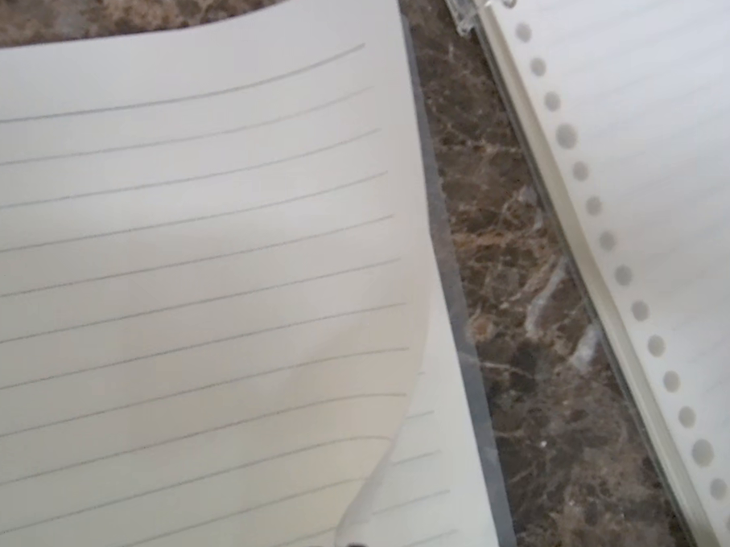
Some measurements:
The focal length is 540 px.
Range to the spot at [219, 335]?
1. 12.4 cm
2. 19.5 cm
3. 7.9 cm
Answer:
1. 12.4 cm
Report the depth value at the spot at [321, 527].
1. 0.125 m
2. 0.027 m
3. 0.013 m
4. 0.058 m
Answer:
1. 0.125 m
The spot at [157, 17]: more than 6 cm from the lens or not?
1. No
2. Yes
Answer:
2. Yes
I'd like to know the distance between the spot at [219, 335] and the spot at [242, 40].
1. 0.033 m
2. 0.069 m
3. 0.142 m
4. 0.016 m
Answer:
2. 0.069 m
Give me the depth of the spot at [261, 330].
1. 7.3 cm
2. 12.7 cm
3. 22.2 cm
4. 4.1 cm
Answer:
2. 12.7 cm
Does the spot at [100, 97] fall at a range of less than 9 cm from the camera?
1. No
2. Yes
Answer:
1. No
